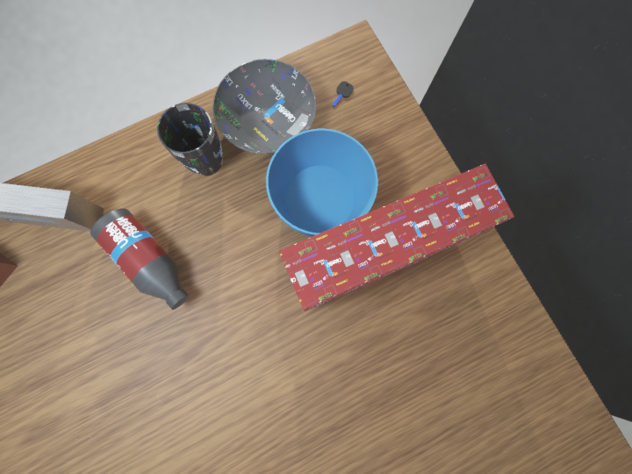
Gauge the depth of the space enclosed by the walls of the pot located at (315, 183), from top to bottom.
8.2 centimetres.

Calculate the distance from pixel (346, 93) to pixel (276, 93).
11.8 centimetres.

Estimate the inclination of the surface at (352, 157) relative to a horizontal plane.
76 degrees.

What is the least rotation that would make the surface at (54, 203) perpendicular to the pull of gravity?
0 degrees.

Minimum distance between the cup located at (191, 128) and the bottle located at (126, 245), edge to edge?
10.5 centimetres.

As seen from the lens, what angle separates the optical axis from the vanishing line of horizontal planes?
79 degrees.

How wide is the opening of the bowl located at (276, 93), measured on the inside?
15.6 centimetres.

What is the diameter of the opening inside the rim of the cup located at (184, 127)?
6.9 centimetres.

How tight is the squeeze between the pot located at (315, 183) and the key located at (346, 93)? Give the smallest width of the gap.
9.7 centimetres.

